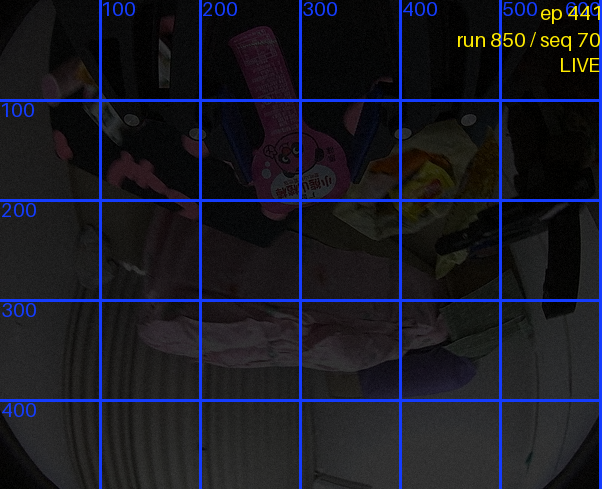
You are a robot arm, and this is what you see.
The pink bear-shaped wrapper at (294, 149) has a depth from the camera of 0.11 m.
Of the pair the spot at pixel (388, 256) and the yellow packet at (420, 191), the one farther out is the spot at pixel (388, 256).
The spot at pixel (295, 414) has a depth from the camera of 2.16 m.
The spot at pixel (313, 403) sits 2.39 m from the camera.
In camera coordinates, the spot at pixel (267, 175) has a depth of 0.12 m.
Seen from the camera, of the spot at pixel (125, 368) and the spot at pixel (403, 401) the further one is the spot at pixel (403, 401).
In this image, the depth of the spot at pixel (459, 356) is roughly 1.33 m.
